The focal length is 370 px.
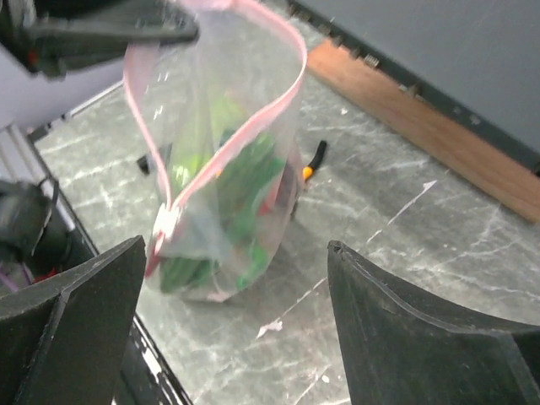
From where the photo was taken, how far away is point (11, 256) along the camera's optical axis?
0.401 metres

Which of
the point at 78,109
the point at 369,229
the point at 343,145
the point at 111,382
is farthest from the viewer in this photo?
the point at 78,109

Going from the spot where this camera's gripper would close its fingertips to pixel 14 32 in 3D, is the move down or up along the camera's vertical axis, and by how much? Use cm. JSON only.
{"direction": "up", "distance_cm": 9.8}

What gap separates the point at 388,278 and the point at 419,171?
479 millimetres

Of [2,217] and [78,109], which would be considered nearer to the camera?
[2,217]

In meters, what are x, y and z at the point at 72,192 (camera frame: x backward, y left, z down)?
(-0.562, 0.315, -0.015)

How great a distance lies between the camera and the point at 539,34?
0.291 m

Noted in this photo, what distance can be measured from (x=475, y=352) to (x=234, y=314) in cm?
42.7

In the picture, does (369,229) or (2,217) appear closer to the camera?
(2,217)

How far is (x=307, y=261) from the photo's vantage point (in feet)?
1.589

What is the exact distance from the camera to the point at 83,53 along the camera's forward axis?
0.190 meters

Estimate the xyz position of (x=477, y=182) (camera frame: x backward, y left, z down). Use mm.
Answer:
(-517, -285, -27)

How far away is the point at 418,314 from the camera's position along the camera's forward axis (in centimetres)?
7.5

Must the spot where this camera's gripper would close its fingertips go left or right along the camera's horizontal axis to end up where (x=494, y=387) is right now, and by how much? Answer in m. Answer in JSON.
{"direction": "right", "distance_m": 0.047}

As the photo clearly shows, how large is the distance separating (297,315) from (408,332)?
1.294 ft

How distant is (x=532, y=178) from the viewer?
51.0 cm

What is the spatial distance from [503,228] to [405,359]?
498mm

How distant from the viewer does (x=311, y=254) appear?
19.24 inches

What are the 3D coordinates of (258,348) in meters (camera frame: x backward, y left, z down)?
(-0.435, 0.014, 0.173)

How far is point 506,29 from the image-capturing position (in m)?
0.299

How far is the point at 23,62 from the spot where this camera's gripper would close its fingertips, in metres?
0.151

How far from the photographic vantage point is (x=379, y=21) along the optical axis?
0.335 metres

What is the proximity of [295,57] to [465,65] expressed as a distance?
0.478ft

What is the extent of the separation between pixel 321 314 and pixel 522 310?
0.231m

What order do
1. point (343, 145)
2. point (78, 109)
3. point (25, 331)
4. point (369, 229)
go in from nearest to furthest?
1. point (25, 331)
2. point (369, 229)
3. point (343, 145)
4. point (78, 109)

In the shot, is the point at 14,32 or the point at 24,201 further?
the point at 24,201

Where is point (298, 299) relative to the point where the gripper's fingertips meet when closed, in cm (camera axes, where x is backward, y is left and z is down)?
(-31.2, -5.0, 10.3)
